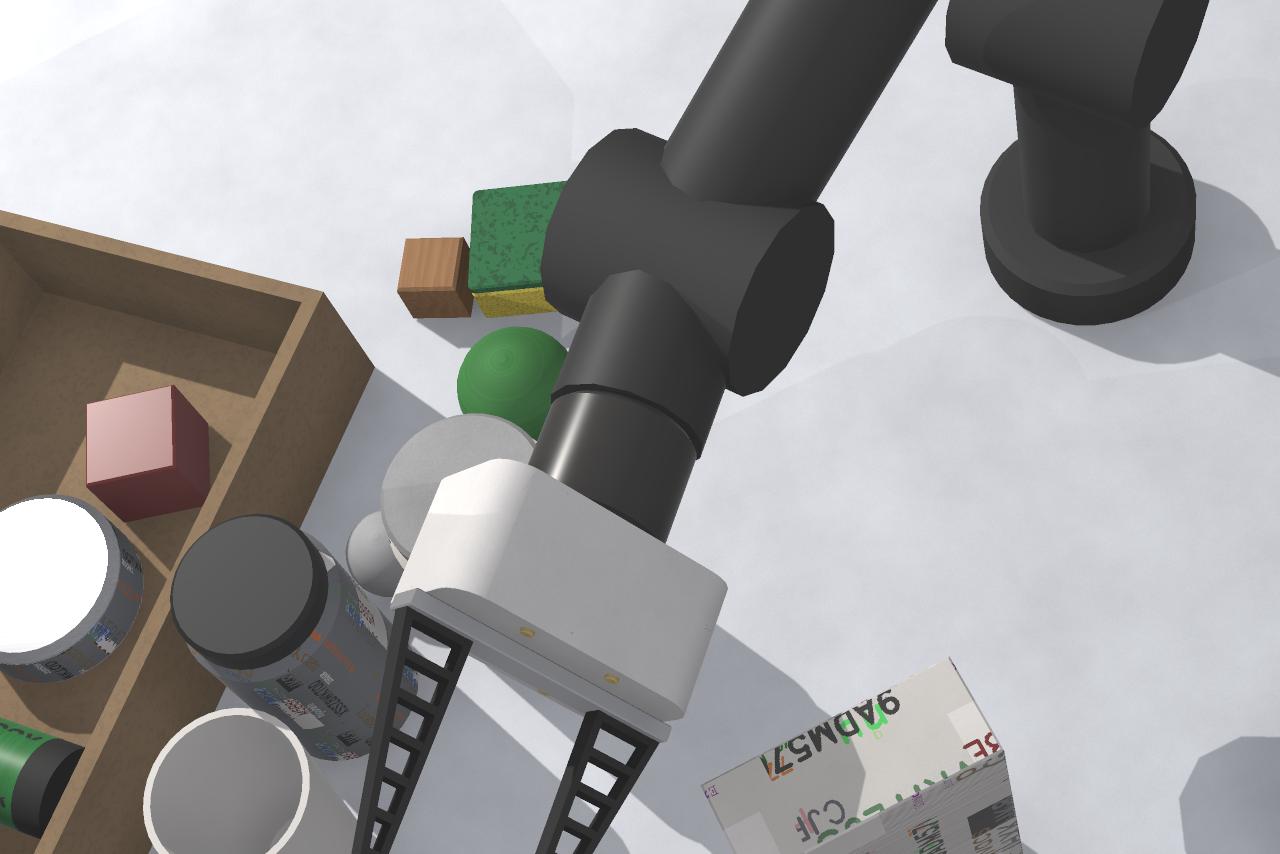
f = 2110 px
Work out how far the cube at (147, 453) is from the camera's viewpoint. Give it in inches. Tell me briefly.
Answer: Roughly 39 in.
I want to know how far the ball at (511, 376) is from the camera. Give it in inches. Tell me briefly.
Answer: The camera is 37 in from the ball at (511, 376).
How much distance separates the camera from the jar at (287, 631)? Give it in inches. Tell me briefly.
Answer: It's about 33 in away.
